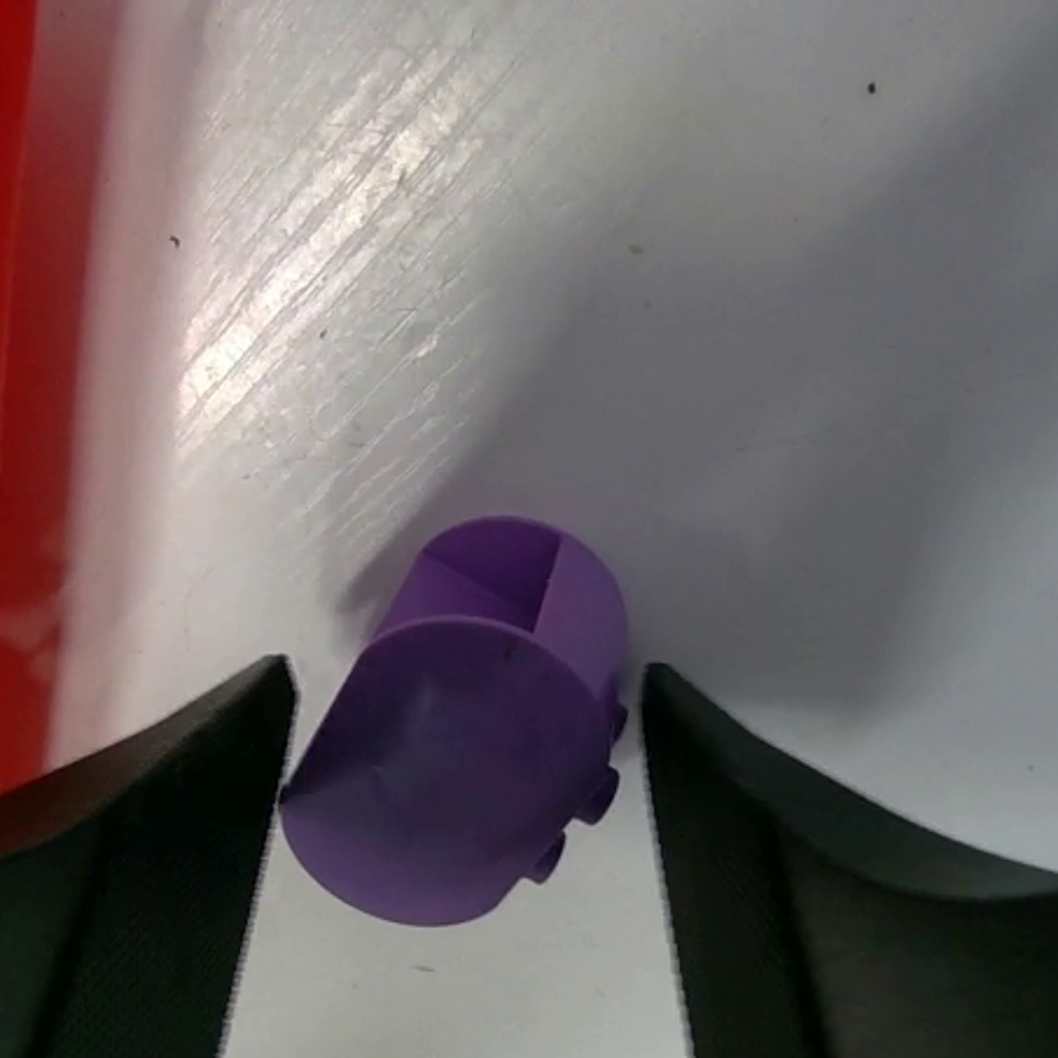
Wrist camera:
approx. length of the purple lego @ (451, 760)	7cm.
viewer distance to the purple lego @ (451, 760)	13cm.
